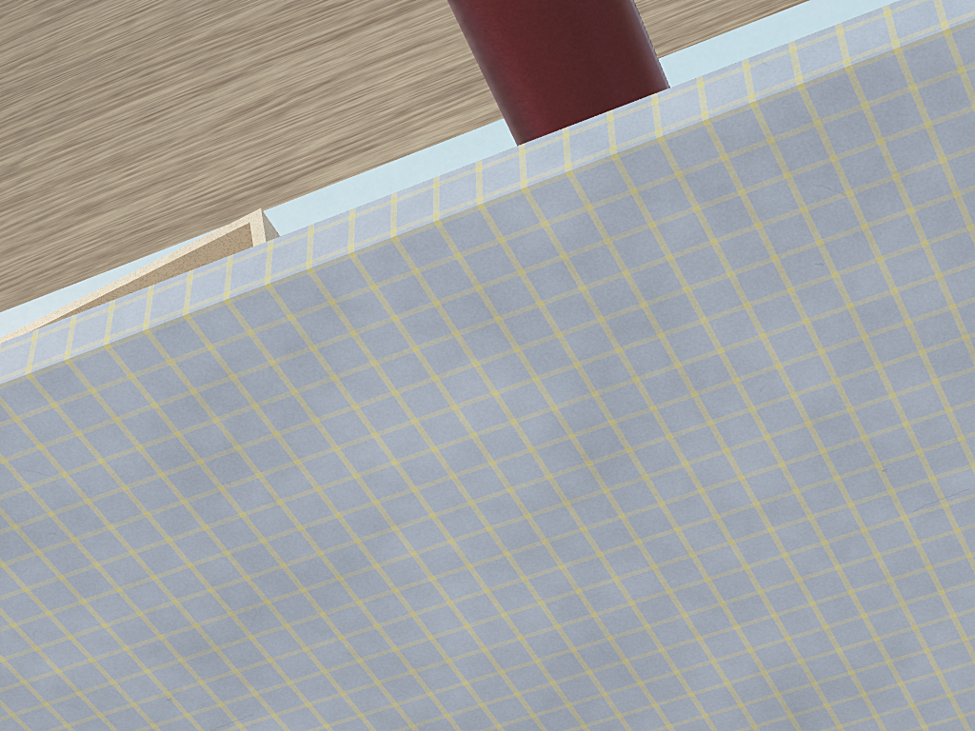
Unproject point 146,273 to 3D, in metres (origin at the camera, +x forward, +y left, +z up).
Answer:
(1.555, 0.238, 0.064)

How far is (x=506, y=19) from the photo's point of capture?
1.007 m

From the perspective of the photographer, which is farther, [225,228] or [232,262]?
[225,228]

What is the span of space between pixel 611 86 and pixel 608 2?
4.0 centimetres

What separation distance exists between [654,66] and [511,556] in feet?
1.272

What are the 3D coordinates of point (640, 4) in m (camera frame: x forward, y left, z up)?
(3.331, -0.229, 0.541)

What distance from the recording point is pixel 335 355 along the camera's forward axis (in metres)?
0.673

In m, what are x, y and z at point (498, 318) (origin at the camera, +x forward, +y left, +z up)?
(0.664, -0.003, 0.014)

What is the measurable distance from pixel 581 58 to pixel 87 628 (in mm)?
394

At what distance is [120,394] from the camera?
682 millimetres

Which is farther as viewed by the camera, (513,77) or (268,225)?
(268,225)

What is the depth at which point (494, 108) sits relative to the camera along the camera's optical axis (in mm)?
3313

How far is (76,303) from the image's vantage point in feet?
5.144

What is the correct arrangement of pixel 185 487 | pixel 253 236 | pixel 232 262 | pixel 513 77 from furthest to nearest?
1. pixel 253 236
2. pixel 513 77
3. pixel 185 487
4. pixel 232 262

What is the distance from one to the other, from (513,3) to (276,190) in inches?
96.26

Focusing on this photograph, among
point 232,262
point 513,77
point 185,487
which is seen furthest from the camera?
point 513,77

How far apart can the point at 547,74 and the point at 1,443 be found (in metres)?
0.407

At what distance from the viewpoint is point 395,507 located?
2.360 feet

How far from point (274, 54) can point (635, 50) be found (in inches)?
106.92

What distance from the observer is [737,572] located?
29.30 inches

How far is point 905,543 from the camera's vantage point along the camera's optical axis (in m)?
0.736

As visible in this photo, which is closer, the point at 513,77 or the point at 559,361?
the point at 559,361

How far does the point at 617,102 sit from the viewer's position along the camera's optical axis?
1.040 m
